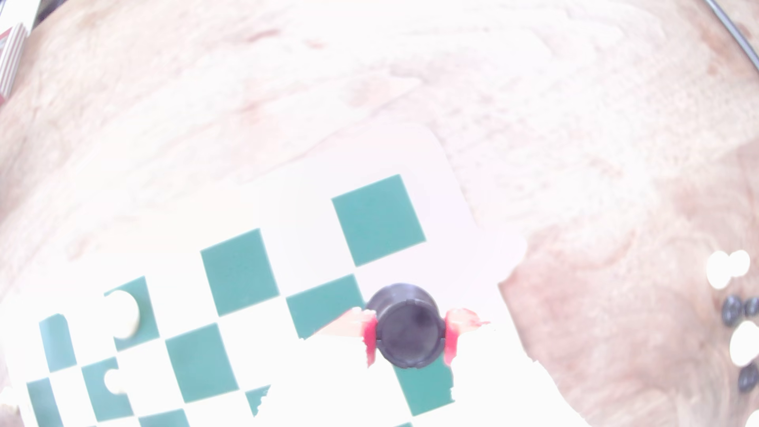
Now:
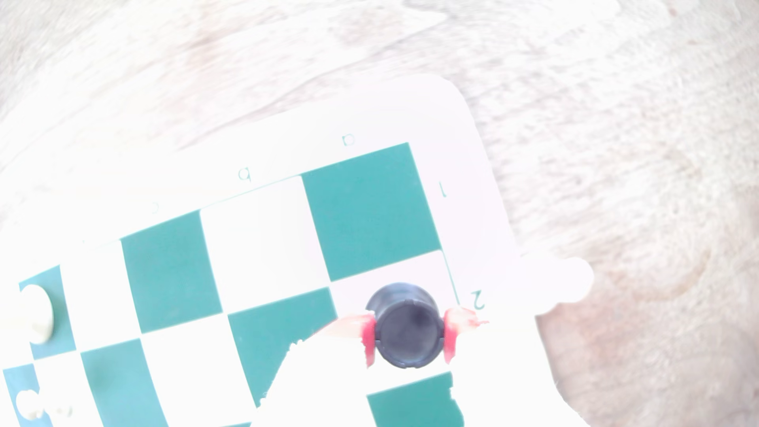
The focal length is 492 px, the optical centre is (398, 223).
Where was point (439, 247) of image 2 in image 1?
[425, 240]
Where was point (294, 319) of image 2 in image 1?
[330, 295]
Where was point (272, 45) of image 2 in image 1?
[301, 110]
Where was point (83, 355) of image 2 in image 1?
[167, 341]
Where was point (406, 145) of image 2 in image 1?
[398, 175]
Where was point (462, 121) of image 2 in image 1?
[436, 156]
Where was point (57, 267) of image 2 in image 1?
[142, 277]
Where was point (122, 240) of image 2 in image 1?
[202, 251]
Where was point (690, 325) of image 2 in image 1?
[622, 287]
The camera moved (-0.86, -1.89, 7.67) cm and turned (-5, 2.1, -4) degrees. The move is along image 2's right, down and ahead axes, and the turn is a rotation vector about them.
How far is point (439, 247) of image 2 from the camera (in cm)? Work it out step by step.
Same point in image 1: (425, 240)
Lens distortion: small
Without the rotation = (425, 240) rotated by (5, -2.1, 4) degrees = (407, 198)
Disparity in y = 198 - 247 = -49 px
Pixels from centre = 198 - 223 = -25 px
Depth = (focal length * move down - pixels from centre * move ahead) / disparity = (492 * (-1.89) - (-25) * 7.67) / (-49) = (-929.88 - (-191.75)) / (-49) = -738.13 / (-49) = 15.1 cm
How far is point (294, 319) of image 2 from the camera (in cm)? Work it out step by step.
Same point in image 1: (330, 295)
Lens distortion: small
Without the rotation = (330, 295) rotated by (5, -2.1, 4) degrees = (309, 246)
Disparity in y = 246 - 319 = -73 px
Pixels from centre = 246 - 223 = 23 px
Depth = (focal length * move down - pixels from centre * move ahead) / disparity = (492 * (-1.89) - 23 * 7.67) / (-73) = (-929.88 - 176.41) / (-73) = -1106.29 / (-73) = 15.2 cm
